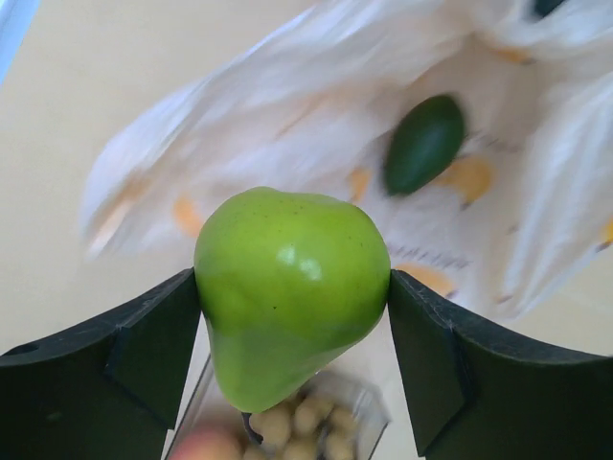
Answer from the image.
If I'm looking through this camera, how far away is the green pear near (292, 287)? ~0.117 m
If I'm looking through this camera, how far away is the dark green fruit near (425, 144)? ~0.306 m
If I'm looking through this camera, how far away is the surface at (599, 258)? ~0.366 m
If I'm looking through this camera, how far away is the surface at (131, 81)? ~0.370 m
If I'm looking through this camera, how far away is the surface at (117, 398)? ~0.082 m
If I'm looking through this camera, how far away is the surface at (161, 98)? ~0.370 m
